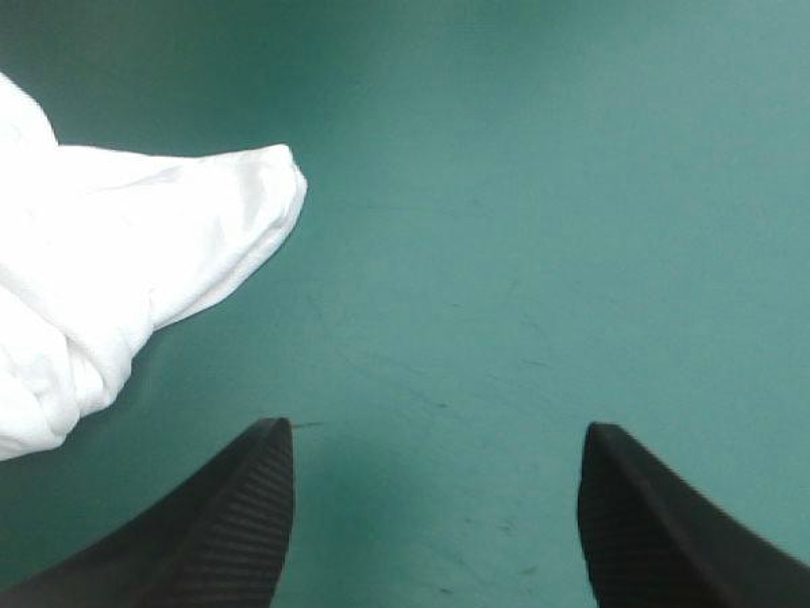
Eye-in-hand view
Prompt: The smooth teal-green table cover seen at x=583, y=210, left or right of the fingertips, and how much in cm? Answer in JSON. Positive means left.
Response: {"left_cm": -9.0}

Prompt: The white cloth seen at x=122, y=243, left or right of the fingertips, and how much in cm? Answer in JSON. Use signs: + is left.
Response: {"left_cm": 16.2}

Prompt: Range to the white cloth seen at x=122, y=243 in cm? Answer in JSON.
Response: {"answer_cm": 34.8}

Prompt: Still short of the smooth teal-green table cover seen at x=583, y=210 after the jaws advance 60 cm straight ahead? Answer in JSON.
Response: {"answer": false}

